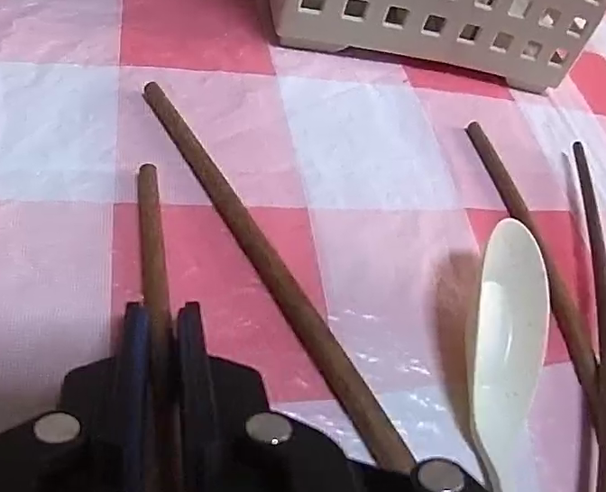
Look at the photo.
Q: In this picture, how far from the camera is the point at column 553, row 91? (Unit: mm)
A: 249 millimetres
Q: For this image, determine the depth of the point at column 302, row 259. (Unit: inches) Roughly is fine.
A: 6 inches
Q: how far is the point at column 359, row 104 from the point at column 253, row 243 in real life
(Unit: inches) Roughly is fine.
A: 3 inches
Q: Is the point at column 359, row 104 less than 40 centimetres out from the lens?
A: Yes
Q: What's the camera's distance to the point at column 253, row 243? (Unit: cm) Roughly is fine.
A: 15 centimetres
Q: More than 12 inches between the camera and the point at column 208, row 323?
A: No
